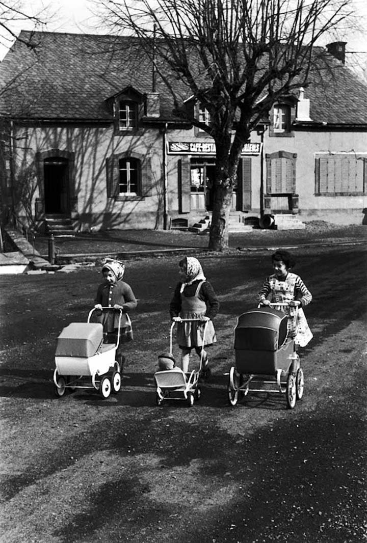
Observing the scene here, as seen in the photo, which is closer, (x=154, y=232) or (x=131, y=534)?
(x=131, y=534)

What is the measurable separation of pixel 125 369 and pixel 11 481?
11.7 feet

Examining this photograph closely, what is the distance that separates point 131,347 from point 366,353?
3.55 metres

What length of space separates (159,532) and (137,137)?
25.1m

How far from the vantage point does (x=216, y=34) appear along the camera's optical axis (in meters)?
19.9

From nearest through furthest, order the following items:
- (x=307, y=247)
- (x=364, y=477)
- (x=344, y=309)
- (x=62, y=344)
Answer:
(x=364, y=477) → (x=62, y=344) → (x=344, y=309) → (x=307, y=247)

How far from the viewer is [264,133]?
30375 mm

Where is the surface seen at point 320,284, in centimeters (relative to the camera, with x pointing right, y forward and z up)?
(325, 1573, -31)

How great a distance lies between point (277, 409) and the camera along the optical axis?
7469mm

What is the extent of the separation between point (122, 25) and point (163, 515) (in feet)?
60.6

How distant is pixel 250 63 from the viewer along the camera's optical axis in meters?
19.8

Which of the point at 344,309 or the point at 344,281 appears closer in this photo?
the point at 344,309

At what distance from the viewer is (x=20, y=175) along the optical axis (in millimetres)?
27109

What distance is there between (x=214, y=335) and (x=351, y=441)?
2306 millimetres

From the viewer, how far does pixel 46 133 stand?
88.9 feet

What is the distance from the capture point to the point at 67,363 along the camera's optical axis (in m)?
7.68

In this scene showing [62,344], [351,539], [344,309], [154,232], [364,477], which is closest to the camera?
[351,539]

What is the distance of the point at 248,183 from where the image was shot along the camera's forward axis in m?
30.5

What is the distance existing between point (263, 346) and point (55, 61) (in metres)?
25.7

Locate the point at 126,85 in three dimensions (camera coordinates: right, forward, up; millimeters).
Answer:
(-2551, 29609, 8289)

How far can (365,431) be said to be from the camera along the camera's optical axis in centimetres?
678

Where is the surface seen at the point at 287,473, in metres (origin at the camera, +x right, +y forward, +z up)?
(0.90, 5.77, -1.76)

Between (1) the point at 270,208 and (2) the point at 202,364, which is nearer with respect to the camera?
(2) the point at 202,364
